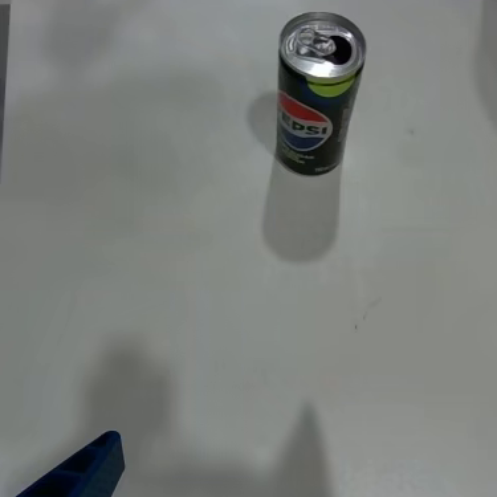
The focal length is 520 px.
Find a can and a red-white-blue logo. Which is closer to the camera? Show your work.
Can: pixel (318, 68), depth ≈ 29.7 cm
Red-white-blue logo: pixel (298, 126), depth ≈ 33.5 cm
Depths: 29.7 < 33.5
Closer to the camera: can
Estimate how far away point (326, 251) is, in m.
0.366
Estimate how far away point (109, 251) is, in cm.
34.7
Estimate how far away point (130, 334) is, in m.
0.328
